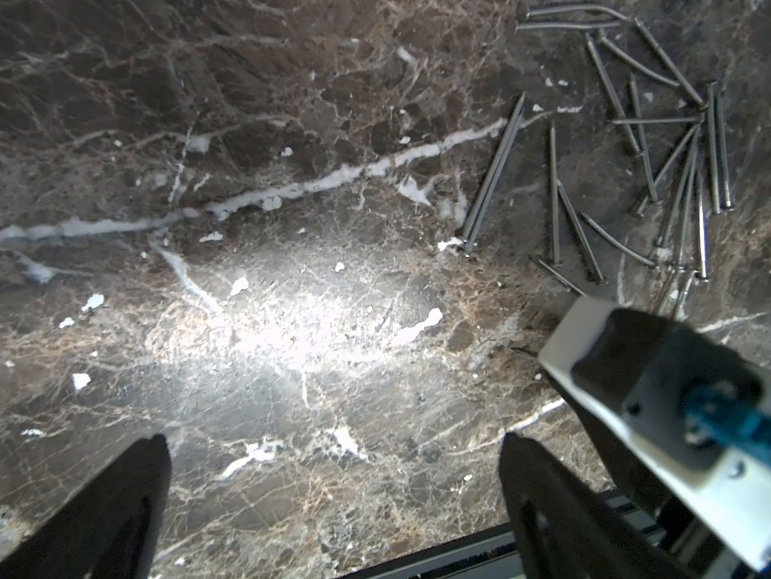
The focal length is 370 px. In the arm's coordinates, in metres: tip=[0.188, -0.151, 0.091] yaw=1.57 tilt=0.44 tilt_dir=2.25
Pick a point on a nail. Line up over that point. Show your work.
Nail: pixel (572, 214)
Spot straight below the gripper: (276, 328)
Offset right in the image ~ 0.166 m
Offset up in the image ~ 0.041 m
Image right, in the arm's axes = (cos(yaw), sin(yaw)) = (cos(1.57), sin(1.57)) = (0.001, 1.000)
Image up, in the arm's axes = (-sin(yaw), cos(yaw)) = (-1.000, 0.001)
Move = offset right * image right + offset up * image up = 0.166 * (0.001, 1.000) + 0.041 * (-1.000, 0.001) = (-0.041, 0.166) m
New position = tip + move = (0.188, -0.151) + (-0.041, 0.166) = (0.147, 0.015) m
Distance to move = sqrt((-0.041)**2 + 0.166**2) = 0.171 m
Lined up to begin with (within 0.02 m)? 0.171 >= 0.02, so no
